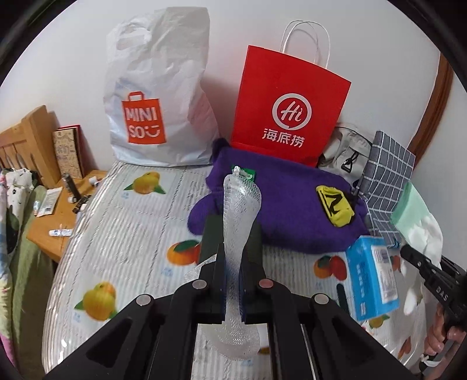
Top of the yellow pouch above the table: 37 millimeters
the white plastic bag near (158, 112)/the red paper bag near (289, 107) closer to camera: the white plastic bag
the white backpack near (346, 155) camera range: 395 millimeters
